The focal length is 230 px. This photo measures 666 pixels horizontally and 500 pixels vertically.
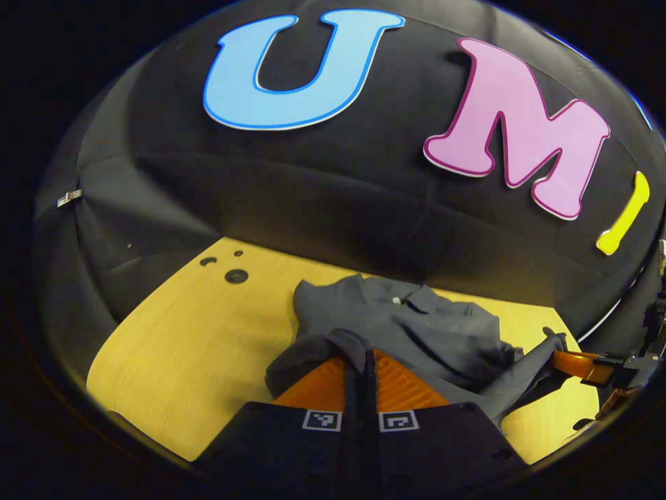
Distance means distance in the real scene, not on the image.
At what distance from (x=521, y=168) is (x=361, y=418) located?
404mm

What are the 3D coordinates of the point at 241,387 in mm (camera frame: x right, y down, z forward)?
(-139, 215, 237)

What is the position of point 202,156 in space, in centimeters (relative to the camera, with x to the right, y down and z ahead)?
(-27.7, -21.7, 36.6)

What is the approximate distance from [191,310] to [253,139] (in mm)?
361

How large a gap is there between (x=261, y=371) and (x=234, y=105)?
19.23 inches

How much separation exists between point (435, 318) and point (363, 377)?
35.4 centimetres

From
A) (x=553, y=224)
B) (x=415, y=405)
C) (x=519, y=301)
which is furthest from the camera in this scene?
(x=519, y=301)

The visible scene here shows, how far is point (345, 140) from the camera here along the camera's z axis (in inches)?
11.79

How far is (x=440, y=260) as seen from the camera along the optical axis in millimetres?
424

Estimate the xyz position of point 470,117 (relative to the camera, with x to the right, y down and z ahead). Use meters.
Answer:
(0.187, -0.221, 0.219)

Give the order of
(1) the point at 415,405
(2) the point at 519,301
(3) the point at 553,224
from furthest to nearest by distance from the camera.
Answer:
(2) the point at 519,301 > (3) the point at 553,224 > (1) the point at 415,405

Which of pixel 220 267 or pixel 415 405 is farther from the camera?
pixel 220 267

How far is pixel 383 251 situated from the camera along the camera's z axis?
44.7cm

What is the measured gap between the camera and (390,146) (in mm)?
289

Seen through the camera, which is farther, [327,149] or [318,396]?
[327,149]

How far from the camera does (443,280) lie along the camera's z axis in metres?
0.47

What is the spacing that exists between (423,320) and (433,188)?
280 millimetres

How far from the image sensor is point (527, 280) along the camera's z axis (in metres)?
0.40

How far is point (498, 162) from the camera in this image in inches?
9.68

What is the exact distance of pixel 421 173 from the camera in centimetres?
30.3

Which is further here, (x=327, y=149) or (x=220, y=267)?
(x=220, y=267)

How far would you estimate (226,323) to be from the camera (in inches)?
13.24

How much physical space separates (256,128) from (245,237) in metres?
0.31
